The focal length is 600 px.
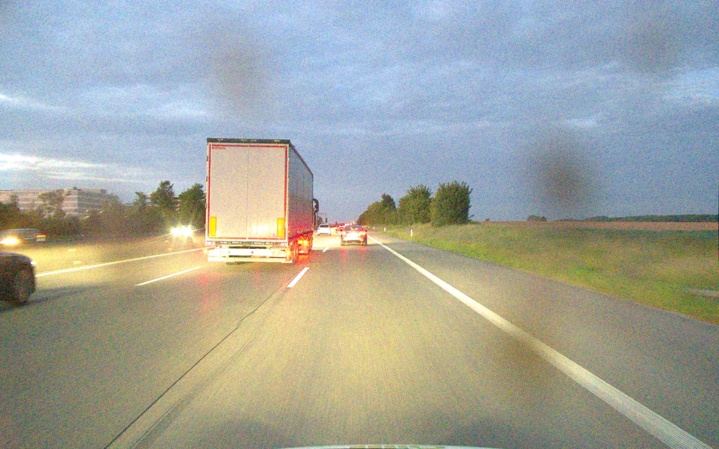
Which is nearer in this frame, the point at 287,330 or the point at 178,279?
the point at 287,330

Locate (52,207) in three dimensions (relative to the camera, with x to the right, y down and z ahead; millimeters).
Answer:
(-35632, -1451, 68957)

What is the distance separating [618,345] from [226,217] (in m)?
12.2

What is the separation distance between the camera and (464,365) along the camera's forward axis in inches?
258

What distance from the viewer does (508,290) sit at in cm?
1401

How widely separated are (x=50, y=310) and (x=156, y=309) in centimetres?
178

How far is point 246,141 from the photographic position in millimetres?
17345

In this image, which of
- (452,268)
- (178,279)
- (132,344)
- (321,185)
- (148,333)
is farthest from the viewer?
(452,268)

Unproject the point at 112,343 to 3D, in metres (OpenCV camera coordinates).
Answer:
(-3.24, 1.49, 7.74)

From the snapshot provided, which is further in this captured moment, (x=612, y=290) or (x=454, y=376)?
(x=612, y=290)

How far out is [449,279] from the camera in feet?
55.5

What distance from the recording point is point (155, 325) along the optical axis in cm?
893

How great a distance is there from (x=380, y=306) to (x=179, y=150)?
28.7 ft

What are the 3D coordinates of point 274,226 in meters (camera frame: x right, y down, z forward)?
(-2.62, 0.16, 17.46)

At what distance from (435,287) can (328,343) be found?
728cm

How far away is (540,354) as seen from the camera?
23.5 ft

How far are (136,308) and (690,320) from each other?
9421 millimetres

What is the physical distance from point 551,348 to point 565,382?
162 cm

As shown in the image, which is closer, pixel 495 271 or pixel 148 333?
pixel 148 333

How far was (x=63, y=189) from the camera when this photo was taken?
7133 cm

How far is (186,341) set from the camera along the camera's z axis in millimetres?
7875

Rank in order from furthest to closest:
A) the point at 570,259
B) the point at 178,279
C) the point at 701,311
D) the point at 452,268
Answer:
the point at 452,268 > the point at 570,259 > the point at 178,279 > the point at 701,311

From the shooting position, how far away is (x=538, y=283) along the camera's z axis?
15957 mm
